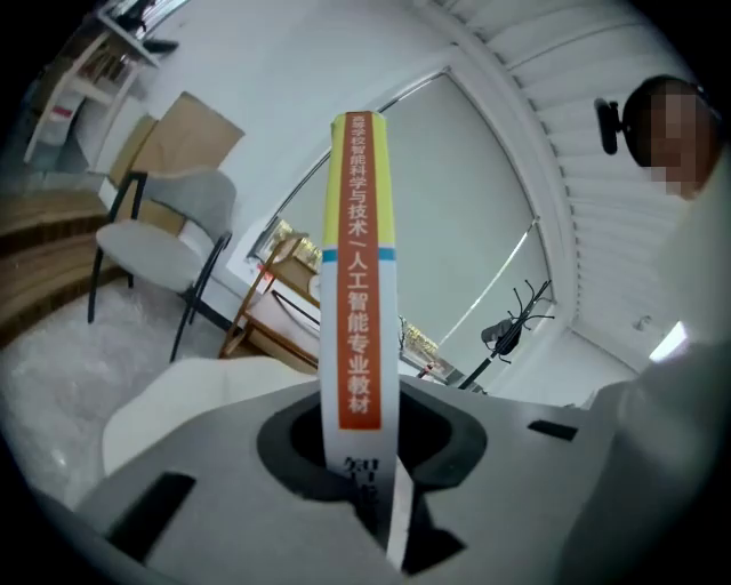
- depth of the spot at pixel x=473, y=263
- about 137.5 cm
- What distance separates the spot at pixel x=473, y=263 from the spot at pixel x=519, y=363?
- about 214.5 cm
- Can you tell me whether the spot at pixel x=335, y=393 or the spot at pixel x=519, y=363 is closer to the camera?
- the spot at pixel x=335, y=393
